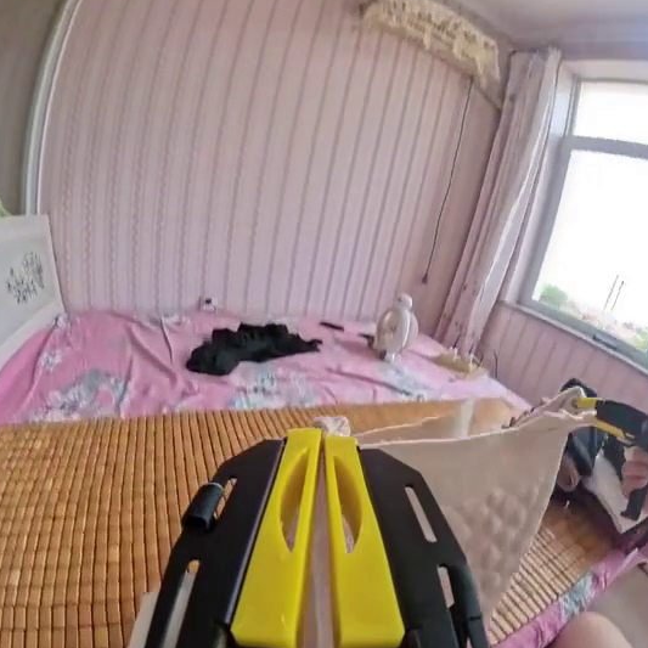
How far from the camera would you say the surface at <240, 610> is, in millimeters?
51 millimeters
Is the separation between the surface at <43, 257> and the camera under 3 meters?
Yes
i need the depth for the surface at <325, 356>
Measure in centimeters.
184.9 centimeters
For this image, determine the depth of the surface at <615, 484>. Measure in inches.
31.6 inches
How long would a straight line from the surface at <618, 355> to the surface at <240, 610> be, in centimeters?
268.1 centimeters
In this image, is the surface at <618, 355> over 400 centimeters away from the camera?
No
